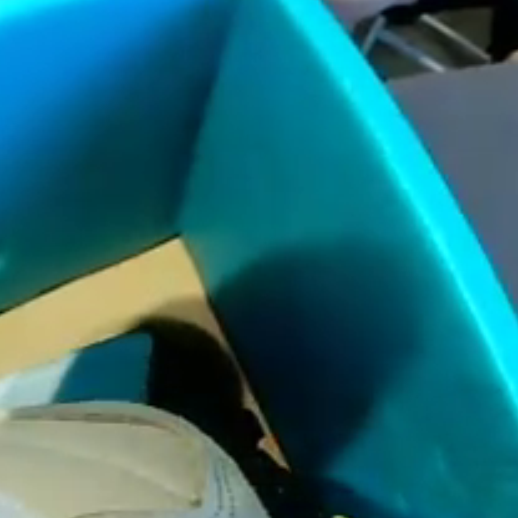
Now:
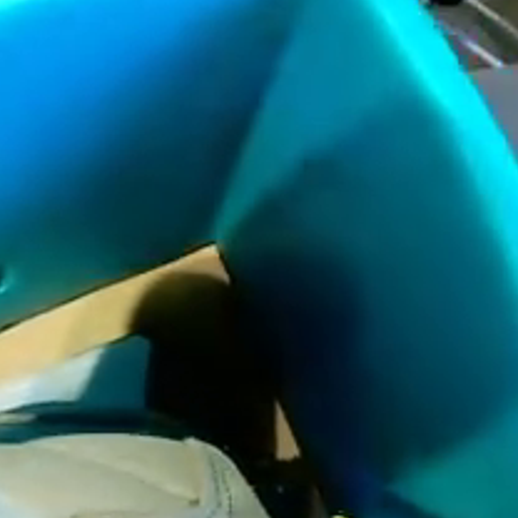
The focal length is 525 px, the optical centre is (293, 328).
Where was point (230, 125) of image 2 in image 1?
[184, 122]
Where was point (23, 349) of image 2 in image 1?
[11, 339]
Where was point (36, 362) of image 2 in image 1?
[22, 350]
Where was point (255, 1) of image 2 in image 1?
[196, 18]
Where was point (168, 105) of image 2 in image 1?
[134, 104]
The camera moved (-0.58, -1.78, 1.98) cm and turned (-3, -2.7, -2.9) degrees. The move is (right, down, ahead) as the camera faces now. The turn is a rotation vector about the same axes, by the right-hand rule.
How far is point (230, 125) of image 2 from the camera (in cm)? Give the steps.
Same point in image 1: (184, 122)
Lens distortion: too large to triangulate
Depth by eye ≈ 9.8 cm
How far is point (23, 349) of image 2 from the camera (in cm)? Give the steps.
Same point in image 1: (11, 339)
Lens distortion: too large to triangulate
Depth by eye ≈ 16.1 cm
